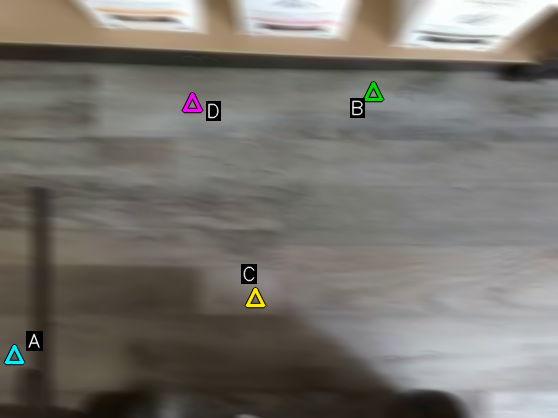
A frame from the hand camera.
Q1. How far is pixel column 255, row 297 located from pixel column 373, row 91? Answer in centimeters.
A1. 32.3 centimetres

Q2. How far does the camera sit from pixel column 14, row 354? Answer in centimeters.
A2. 70.3 centimetres

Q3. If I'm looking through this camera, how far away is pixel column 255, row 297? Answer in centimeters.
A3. 70.9 centimetres

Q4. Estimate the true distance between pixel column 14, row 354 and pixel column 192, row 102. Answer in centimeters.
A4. 41.2 centimetres

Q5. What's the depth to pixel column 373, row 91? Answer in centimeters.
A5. 71.8 centimetres

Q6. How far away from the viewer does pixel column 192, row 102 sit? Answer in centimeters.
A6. 71.1 centimetres

